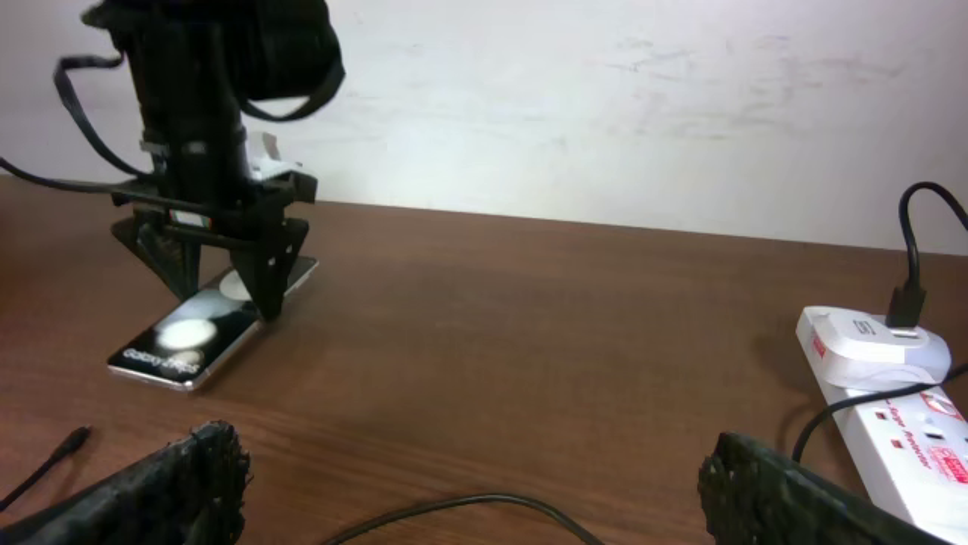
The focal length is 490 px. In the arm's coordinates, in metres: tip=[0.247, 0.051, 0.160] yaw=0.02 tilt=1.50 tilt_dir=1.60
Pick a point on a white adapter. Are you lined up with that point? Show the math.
White adapter: pixel (868, 356)
Going straight down, the gripper lands: below the picture
Offset right in the picture ≈ 0.237 m
Offset up in the picture ≈ 0.175 m
Picture right, in the arm's axes = (cos(yaw), sin(yaw)) = (cos(0.02), sin(0.02)) = (1.000, 0.020)
Picture up, in the arm's axes = (-sin(yaw), cos(yaw)) = (-0.020, 1.000)
Move = offset right × picture right + offset up × picture up = 0.237 × (1.000, 0.020) + 0.175 × (-0.020, 1.000) = (0.233, 0.180) m
Target = tip + move = (0.247, 0.051) + (0.233, 0.180) = (0.480, 0.231) m
Length of the move = √(0.233² + 0.180²) = 0.294 m
Lined up (within 0.02 m)? 0.294 ≥ 0.02, so no
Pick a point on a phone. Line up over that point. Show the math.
Phone: pixel (179, 350)
Going straight down, the gripper lands: below the picture
Offset right in the picture ≈ -0.225 m
Offset up in the picture ≈ 0.216 m
Picture right, in the arm's axes = (cos(yaw), sin(yaw)) = (cos(0.02), sin(0.02)) = (1.000, 0.020)
Picture up, in the arm's axes = (-sin(yaw), cos(yaw)) = (-0.020, 1.000)
Move = offset right × picture right + offset up × picture up = -0.225 × (1.000, 0.020) + 0.216 × (-0.020, 1.000) = (-0.229, 0.211) m
Target = tip + move = (0.247, 0.051) + (-0.229, 0.211) = (0.018, 0.262) m
Length of the move = √((-0.229)² + 0.211²) = 0.311 m
Already lined up (within 0.02 m)? 0.311 ≥ 0.02, so no
